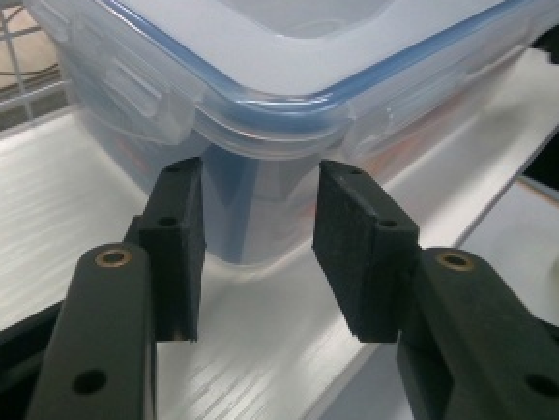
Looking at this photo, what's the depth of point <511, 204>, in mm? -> It's 501 mm away.
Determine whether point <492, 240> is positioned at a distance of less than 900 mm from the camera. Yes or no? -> Yes.
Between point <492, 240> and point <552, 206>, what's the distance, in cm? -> approx 11.4 cm
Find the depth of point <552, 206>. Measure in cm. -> Close to 51.2 cm.
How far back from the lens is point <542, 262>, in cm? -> 45.0 cm or so.
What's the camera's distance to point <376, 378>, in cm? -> 33.3 cm from the camera.
